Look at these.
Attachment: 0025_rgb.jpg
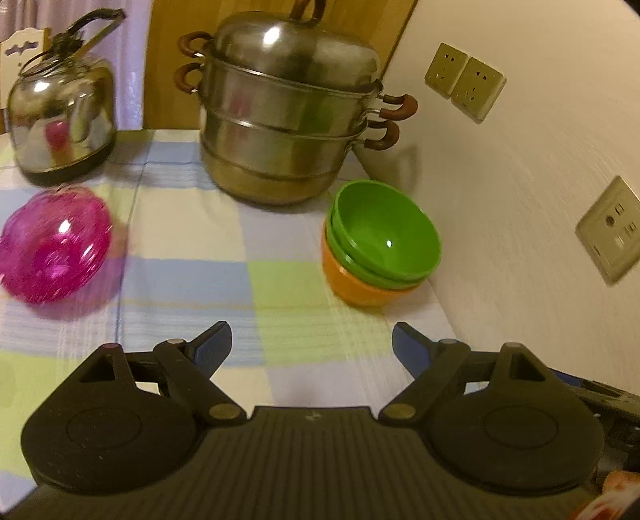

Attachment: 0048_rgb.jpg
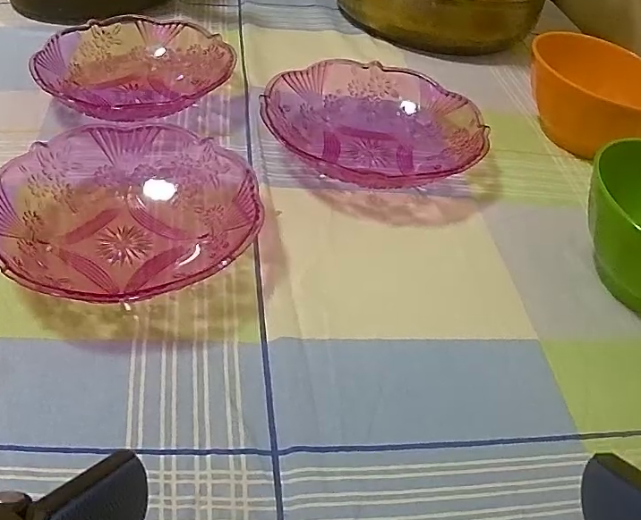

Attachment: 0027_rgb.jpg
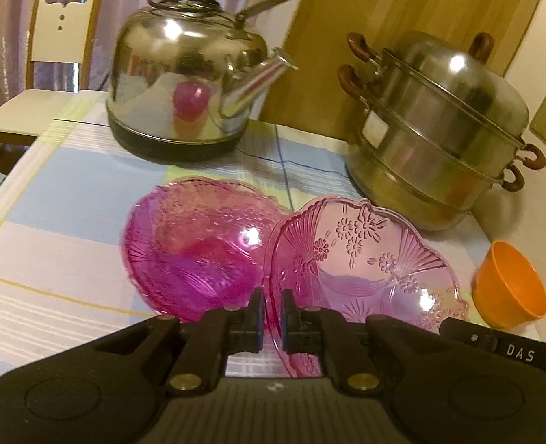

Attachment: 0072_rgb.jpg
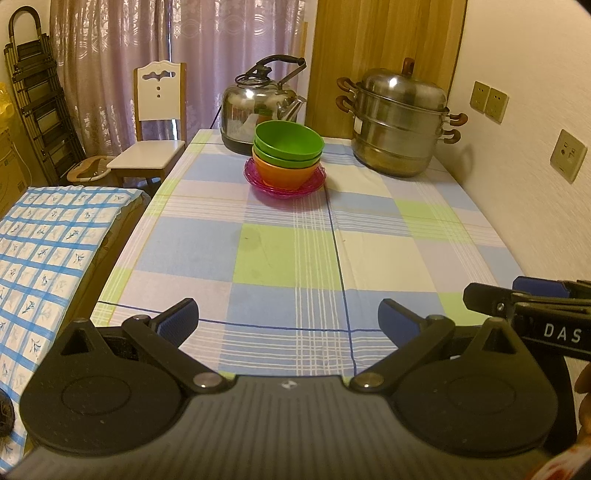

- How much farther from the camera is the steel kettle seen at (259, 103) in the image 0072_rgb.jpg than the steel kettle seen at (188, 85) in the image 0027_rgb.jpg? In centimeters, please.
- 34.2 centimeters
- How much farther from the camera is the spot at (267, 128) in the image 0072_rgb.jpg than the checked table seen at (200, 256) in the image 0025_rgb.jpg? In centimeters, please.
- 20.7 centimeters
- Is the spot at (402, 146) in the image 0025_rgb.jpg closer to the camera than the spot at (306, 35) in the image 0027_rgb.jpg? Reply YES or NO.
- NO
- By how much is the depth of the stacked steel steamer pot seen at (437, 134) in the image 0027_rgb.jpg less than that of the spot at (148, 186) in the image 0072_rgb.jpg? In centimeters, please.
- 124.7 centimeters
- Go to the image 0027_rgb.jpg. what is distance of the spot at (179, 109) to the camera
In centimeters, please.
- 34.0 centimeters
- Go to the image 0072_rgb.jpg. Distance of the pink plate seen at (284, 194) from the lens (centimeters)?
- 55.3 centimeters
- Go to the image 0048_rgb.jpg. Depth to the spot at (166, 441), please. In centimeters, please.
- 32.9 centimeters
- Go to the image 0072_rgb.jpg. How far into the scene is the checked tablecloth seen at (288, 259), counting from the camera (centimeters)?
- 46.7 centimeters
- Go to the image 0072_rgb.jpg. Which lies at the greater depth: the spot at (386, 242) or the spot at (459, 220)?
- the spot at (459, 220)
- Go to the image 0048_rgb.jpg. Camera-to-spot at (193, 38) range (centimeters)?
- 60.3 centimeters
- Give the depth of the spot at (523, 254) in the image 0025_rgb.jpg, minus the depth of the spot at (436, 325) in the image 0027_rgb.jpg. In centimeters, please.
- 11.4 centimeters
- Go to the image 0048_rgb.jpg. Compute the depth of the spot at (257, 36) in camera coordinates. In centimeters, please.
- 68.9 centimeters
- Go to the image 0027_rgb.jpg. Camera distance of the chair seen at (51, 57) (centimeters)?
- 95.7 centimeters
